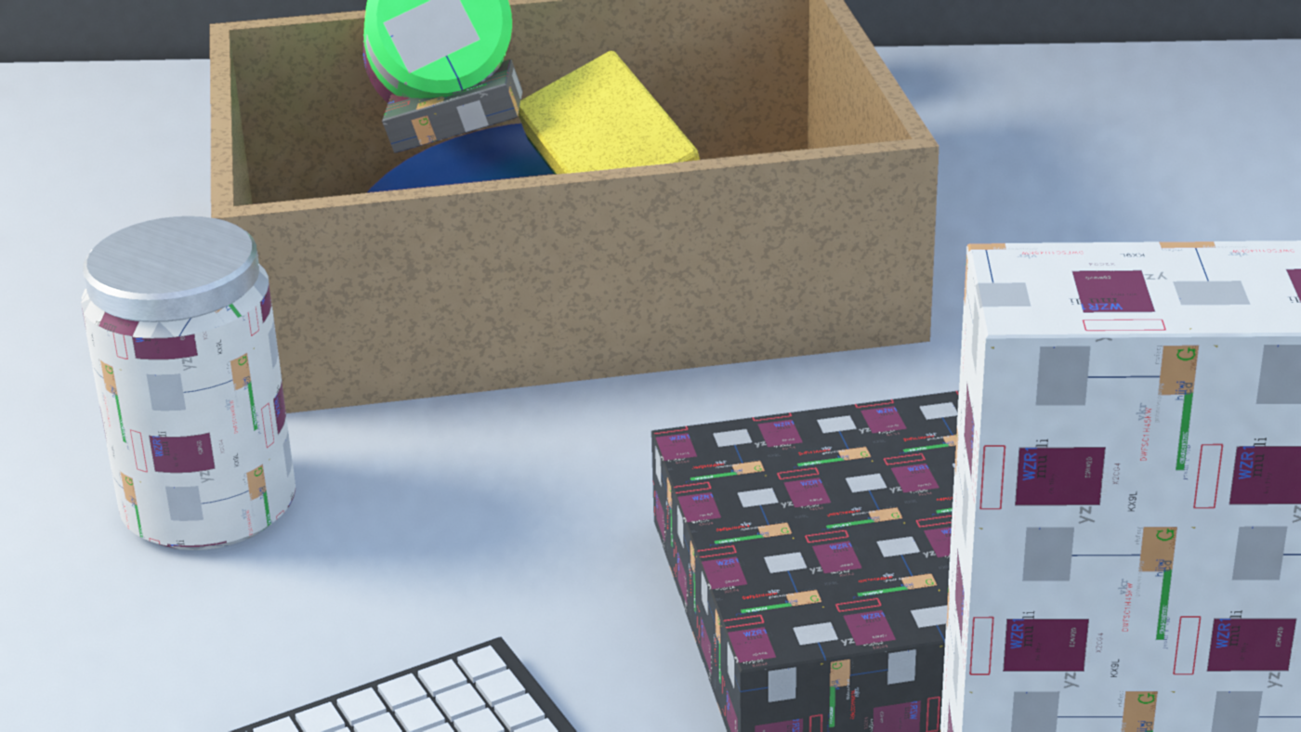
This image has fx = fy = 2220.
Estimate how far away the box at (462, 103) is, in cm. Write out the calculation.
Actual span ≈ 8.0 cm
Edges: (384, 126), (520, 86)
Span in pixels = √((520 - 384)² + (126 - 86)²) = 142 px
Distance from the camera = focal length × actual span / span in pixels = 2220 × 8.0 / 142 = 125.1 cm
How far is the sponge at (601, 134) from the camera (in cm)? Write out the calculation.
Actual span ≈ 7.1 cm
Edges: (547, 165), (657, 103)
Span in pixels = √((657 - 547)² + (165 - 103)²) = 126 px
Distance from the camera = focal length × actual span / span in pixels = 2220 × 7.1 / 126 = 125.1 cm
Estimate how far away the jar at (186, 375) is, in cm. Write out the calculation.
Actual span ≈ 16.1 cm
Edges: (165, 217), (209, 548)
Span in pixels = √((209 - 165)² + (548 - 217)²) = 334 px
Distance from the camera = focal length × actual span / span in pixels = 2220 × 16.1 / 334 = 107.0 cm
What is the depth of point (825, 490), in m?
1.016
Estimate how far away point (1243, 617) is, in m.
0.705
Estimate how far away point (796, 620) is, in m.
0.935
